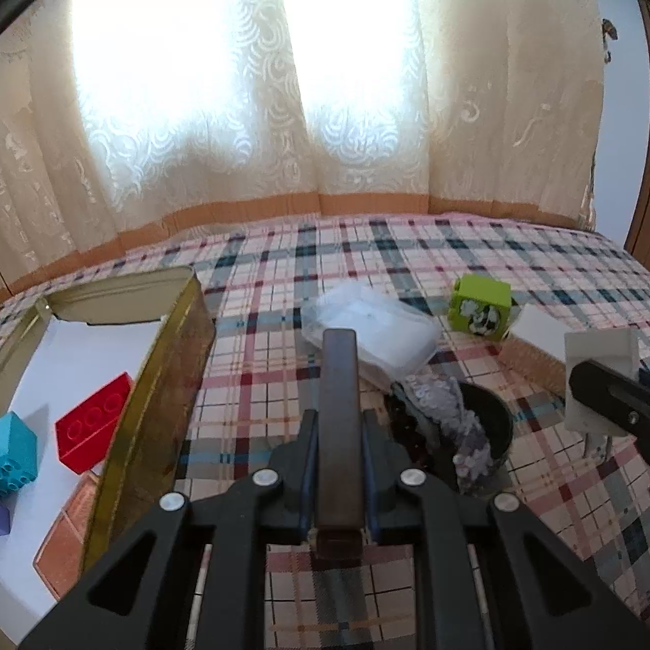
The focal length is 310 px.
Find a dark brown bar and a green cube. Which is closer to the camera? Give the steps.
Dark brown bar: pixel (339, 400), depth ≈ 11.7 cm
Green cube: pixel (481, 308), depth ≈ 19.0 cm
Comparison: 11.7 < 19.0
Closer: dark brown bar
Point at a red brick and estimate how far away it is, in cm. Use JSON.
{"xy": [93, 430], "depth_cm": 12.3}
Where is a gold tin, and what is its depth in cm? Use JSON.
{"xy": [163, 380], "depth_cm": 13.5}
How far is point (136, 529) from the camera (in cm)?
5.1
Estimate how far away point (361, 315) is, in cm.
18.6
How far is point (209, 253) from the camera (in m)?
0.314
